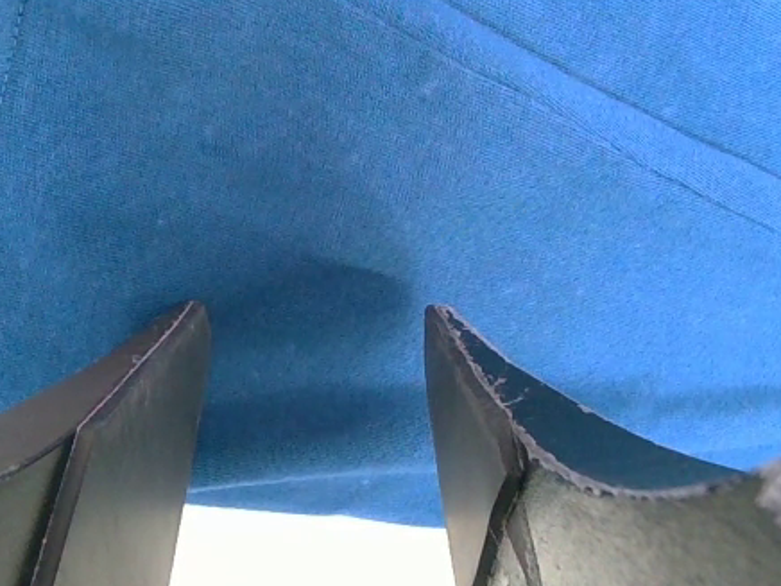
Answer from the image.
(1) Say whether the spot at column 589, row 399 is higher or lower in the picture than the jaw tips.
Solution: Lower.
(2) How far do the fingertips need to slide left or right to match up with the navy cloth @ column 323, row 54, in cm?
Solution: 0.3 centimeters right.
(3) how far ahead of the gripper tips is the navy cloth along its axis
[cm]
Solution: 3.1 centimeters.
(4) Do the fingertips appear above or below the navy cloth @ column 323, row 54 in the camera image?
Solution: Below.
